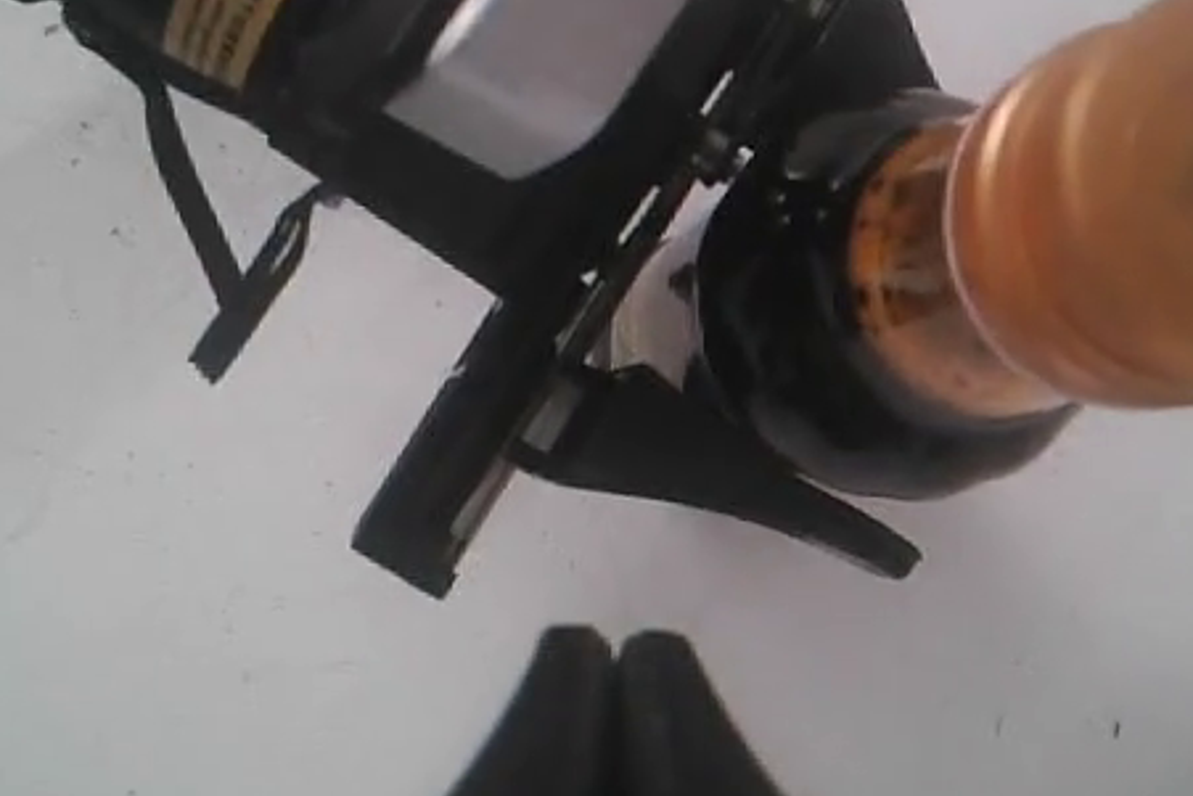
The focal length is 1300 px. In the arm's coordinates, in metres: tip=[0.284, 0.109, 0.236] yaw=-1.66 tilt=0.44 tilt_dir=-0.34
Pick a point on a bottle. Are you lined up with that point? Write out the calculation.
Bottle: at (1186, 215)
Going straight down, the gripper lands at: (494, 571)
Error right in the picture ≈ 0.052 m
Error up in the picture ≈ 0.050 m
Picture right, in the arm's axes = (cos(yaw), sin(yaw)) = (cos(-1.66), sin(-1.66)) = (-0.089, -0.996)
Picture up, in the arm's axes = (-sin(yaw), cos(yaw)) = (0.996, -0.089)
Move = error right · picture right + error up · picture up = 0.052 · (-0.089, -0.996) + 0.050 · (0.996, -0.089) = (0.045, -0.056) m
Goal = tip + move = (0.284, 0.109) + (0.045, -0.056) = (0.329, 0.053) m
Length of the move = √(0.045² + (-0.056)²) = 0.072 m
Lined up (within 0.02 m)? 0.072 ≥ 0.02, so no
